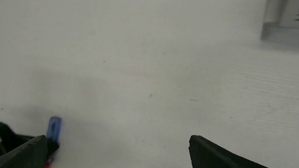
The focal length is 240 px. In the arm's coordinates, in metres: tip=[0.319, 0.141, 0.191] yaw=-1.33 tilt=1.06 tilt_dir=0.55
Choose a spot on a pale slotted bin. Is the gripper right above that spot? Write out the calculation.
Pale slotted bin: at (289, 13)
Spot straight below the gripper: (191, 139)
Error right in the picture ≈ 0.114 m
Error up in the picture ≈ 0.117 m
Picture right, in the arm's axes = (cos(yaw), sin(yaw)) = (cos(-1.33), sin(-1.33)) = (0.238, -0.971)
Picture up, in the arm's axes = (-sin(yaw), cos(yaw)) = (0.971, 0.238)
Move = error right × picture right + error up × picture up = 0.114 × (0.238, -0.971) + 0.117 × (0.971, 0.238) = (0.141, -0.083) m
New position = tip + move = (0.319, 0.141) + (0.141, -0.083) = (0.460, 0.058) m
Length of the move = √(0.141² + (-0.083)²) = 0.164 m
Lined up (within 0.02 m)? 0.164 ≥ 0.02, so no
